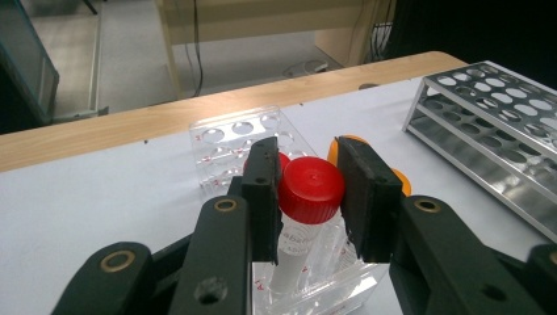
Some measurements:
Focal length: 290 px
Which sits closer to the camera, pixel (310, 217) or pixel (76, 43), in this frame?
Pixel (310, 217)
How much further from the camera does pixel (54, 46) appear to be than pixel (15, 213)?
About 186.6 cm
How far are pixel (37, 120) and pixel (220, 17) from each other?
About 90.0 cm
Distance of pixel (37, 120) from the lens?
About 117.0 cm
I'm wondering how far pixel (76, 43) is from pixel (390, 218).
About 274.8 cm
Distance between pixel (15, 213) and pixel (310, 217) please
About 27.9 cm
